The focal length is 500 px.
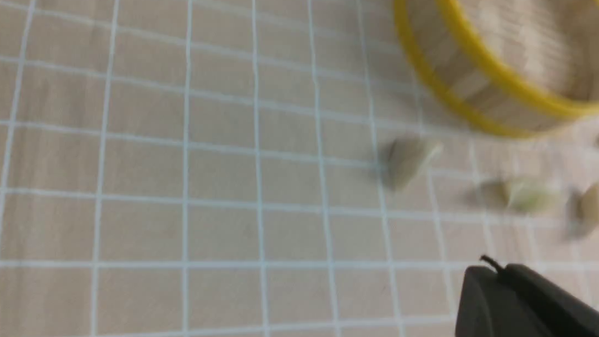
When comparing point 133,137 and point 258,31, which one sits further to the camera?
point 258,31

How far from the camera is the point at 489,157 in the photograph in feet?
1.443

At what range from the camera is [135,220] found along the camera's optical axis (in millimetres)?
298

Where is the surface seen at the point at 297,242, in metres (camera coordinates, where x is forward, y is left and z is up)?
(0.336, 0.002, -0.051)

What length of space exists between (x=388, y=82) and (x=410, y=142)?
5.6 centimetres

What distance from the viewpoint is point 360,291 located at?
1.130 feet

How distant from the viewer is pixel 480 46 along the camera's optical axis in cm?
39.1

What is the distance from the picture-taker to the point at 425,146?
0.402 metres

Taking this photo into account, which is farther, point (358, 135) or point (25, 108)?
point (358, 135)

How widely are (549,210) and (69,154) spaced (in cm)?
39.4

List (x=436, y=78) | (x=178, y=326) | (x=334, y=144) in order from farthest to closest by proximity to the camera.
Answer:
(x=436, y=78) → (x=334, y=144) → (x=178, y=326)

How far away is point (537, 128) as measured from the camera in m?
0.441

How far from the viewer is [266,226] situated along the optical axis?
33.1cm

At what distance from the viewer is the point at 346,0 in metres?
0.433

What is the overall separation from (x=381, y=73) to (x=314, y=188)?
128mm

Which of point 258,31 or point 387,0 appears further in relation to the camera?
point 387,0

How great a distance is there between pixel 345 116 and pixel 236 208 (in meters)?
0.120

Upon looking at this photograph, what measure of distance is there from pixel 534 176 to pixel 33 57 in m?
0.411

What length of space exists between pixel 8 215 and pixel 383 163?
0.255 m

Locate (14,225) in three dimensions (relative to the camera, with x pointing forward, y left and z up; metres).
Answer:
(0.272, 0.155, -0.031)

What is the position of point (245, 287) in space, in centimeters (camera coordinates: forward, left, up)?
(31.2, 3.4, -7.5)

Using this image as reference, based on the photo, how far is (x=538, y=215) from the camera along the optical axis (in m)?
0.438

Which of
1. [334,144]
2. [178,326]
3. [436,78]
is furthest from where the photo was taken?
[436,78]
